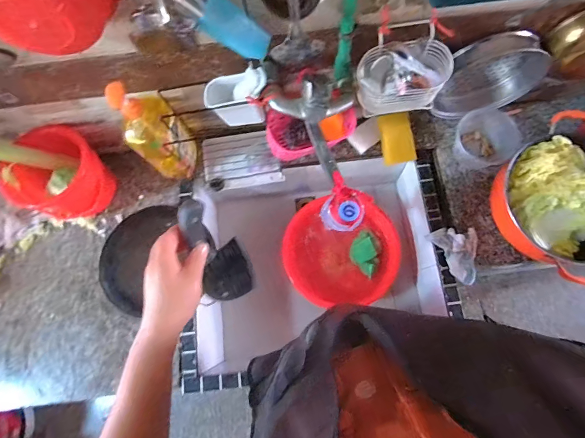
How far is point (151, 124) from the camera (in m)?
0.700
